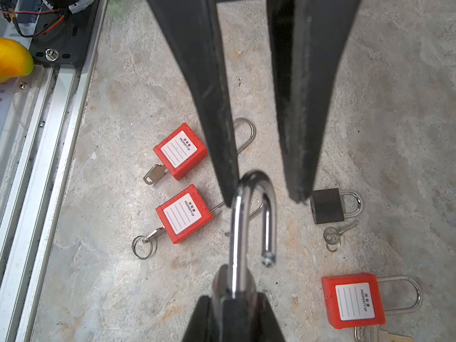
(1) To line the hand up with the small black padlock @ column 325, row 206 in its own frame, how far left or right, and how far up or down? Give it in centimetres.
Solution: 10.5 centimeters to the right, then 7.9 centimeters down
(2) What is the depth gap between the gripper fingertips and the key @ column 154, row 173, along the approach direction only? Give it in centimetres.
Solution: roughly 19.1 centimeters
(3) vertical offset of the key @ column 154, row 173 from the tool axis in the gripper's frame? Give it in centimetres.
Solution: 5.9 centimeters down
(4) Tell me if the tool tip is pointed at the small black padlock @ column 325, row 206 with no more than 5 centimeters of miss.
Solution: no
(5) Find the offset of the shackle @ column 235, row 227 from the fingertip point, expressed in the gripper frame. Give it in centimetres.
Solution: 0.4 centimeters to the right, then 3.8 centimeters up, then 0.3 centimeters back
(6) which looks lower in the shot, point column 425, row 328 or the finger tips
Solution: point column 425, row 328
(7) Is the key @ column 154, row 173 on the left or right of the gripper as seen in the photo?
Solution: left
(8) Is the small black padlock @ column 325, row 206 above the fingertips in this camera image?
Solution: yes
